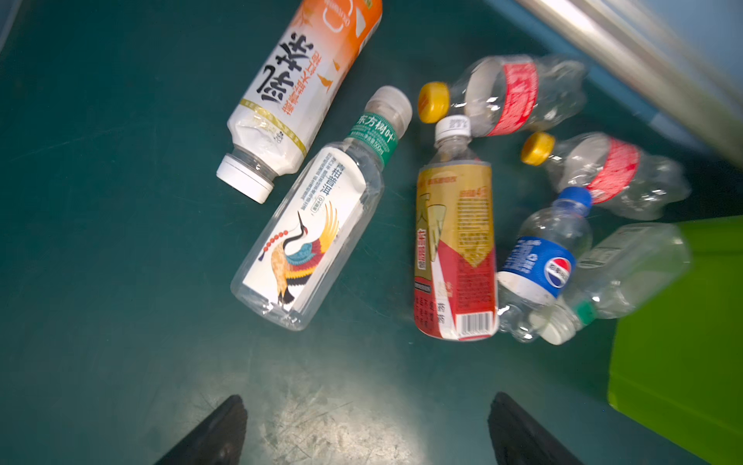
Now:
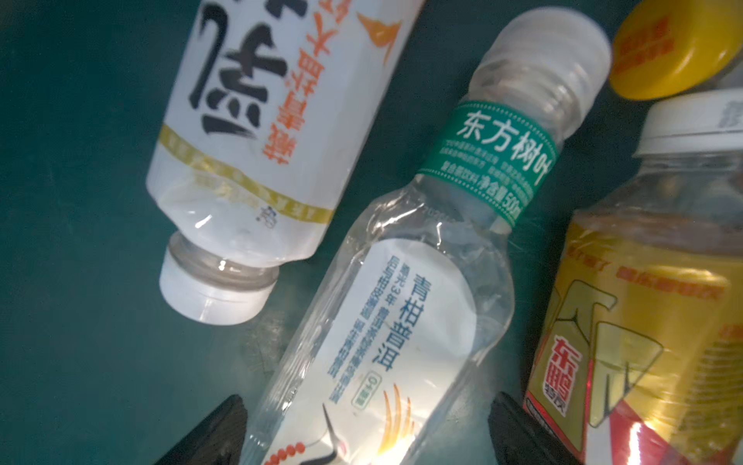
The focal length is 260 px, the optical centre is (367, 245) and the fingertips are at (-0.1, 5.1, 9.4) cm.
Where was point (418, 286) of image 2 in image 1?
[339, 165]
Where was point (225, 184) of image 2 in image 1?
[265, 121]
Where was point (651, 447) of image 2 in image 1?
[453, 257]
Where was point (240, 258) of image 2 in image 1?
[263, 156]
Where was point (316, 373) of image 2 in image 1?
[296, 201]
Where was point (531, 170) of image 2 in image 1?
[384, 135]
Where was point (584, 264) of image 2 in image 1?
[421, 188]
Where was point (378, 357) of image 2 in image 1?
[322, 189]
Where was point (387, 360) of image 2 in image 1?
[327, 190]
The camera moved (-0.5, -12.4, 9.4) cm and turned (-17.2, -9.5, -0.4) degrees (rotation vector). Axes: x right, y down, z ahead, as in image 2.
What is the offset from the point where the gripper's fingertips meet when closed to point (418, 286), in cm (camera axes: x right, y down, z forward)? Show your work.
In image 1: (339, 165)
Lens distortion: small, but non-square pixels can throw off triangulation
Estimated depth ~ 8.1 cm
Right of the camera = (x - centre x) * depth / focal length = (418 - 367) * 8.1 / 260 = 1.6 cm
Down from the camera = (y - centre y) * depth / focal length = (286 - 245) * 8.1 / 260 = 1.3 cm
Offset = (right, down, depth) - fingertips = (1.6, 1.3, 8.1) - (-0.1, 5.1, 9.4) = (1.7, -3.8, -1.3) cm
Between the fingers? no
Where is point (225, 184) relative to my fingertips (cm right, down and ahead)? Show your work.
In image 1: (265, 121)
Lens distortion: small, but non-square pixels can throw off triangulation
Estimated depth ~ 7.5 cm
Right of the camera = (x - centre x) * depth / focal length = (225 - 367) * 7.5 / 260 = -4.1 cm
Down from the camera = (y - centre y) * depth / focal length = (184 - 245) * 7.5 / 260 = -1.8 cm
Offset = (right, down, depth) - fingertips = (-4.1, -1.8, 7.5) - (-0.1, 5.1, 9.4) = (-4.0, -6.9, -1.9) cm
Between the fingers? no
